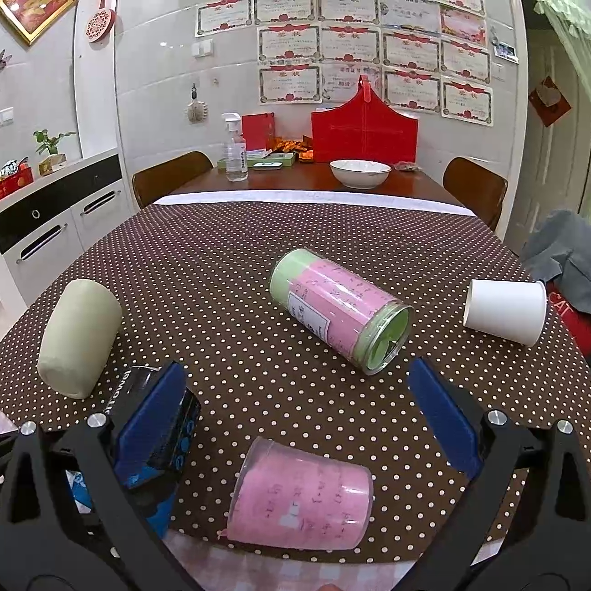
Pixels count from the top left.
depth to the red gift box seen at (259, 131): 105.9 cm
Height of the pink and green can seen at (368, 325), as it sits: 6.7 cm
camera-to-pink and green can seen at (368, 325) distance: 21.0 cm
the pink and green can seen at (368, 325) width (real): 6.4 cm
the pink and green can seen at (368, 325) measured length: 14.7 cm
